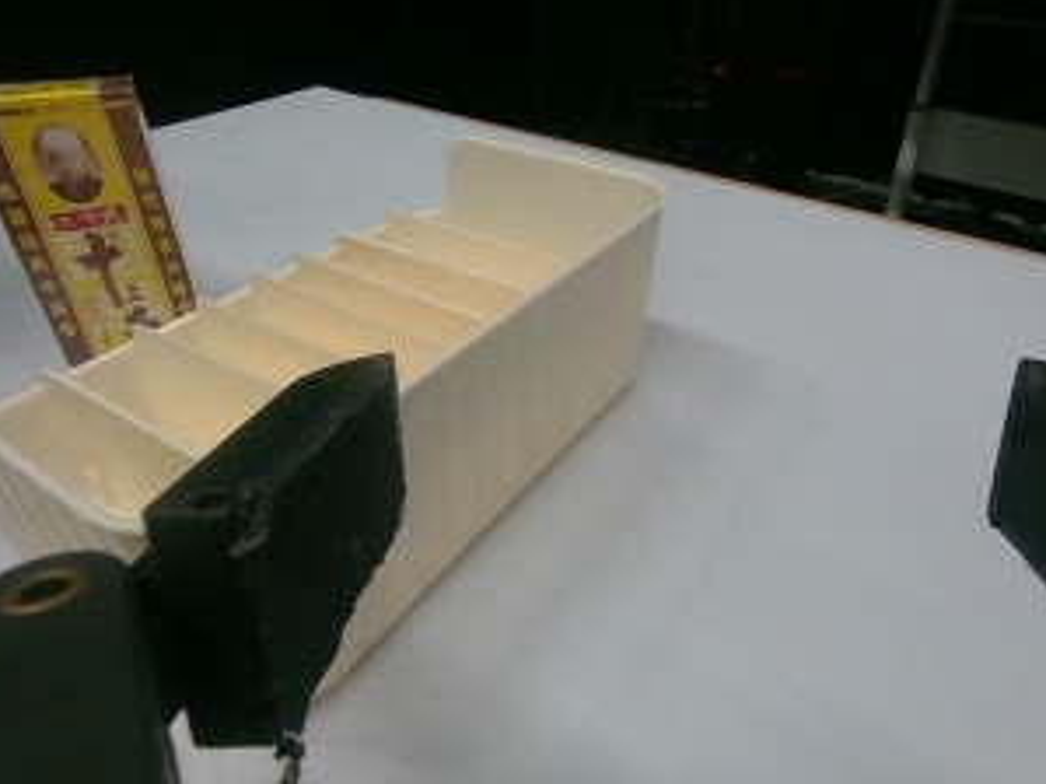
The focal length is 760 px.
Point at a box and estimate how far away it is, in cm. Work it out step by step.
Pixel: (71, 208)
Edge pixels: (9, 231), (151, 164)
Size in the image = √((151 − 9)² + (231 − 164)²) = 157 px
Actual size ≈ 5.9 cm
Distance = focal length × actual size / size in the image = 760 × 5.9 / 157 = 28.6 cm
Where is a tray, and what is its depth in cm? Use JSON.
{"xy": [550, 295], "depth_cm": 24.1}
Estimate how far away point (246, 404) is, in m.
0.263
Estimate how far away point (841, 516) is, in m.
0.291
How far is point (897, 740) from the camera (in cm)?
21.7
